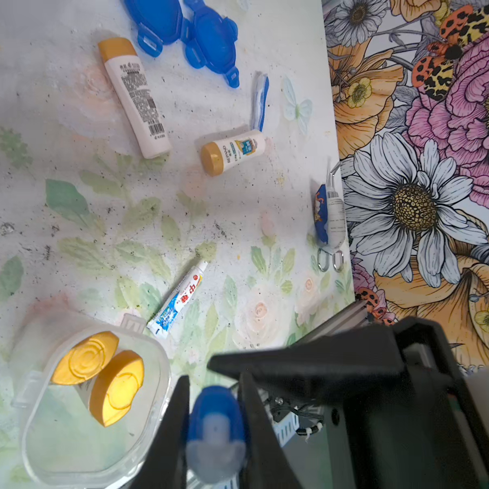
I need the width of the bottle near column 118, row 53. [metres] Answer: 0.034
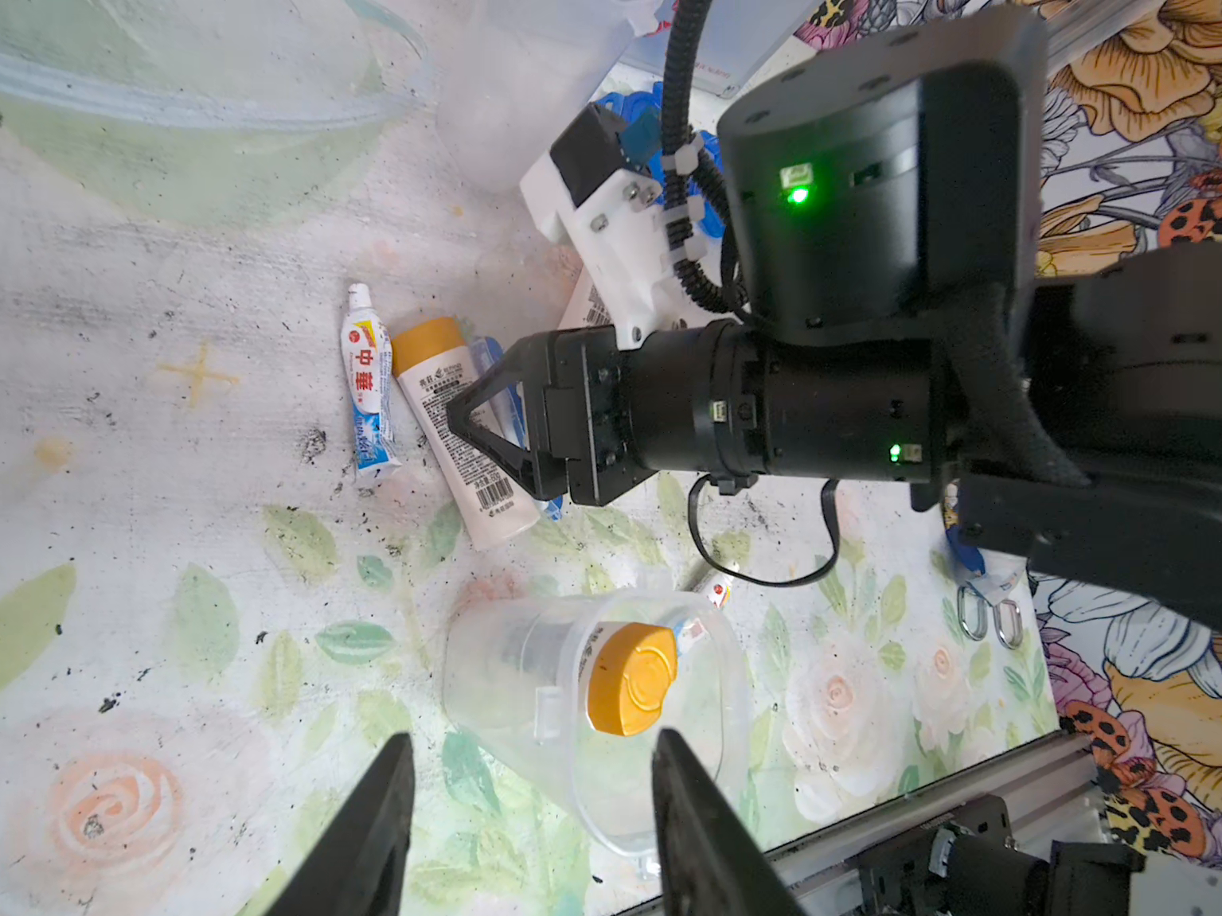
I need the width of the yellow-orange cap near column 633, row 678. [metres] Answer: 0.028
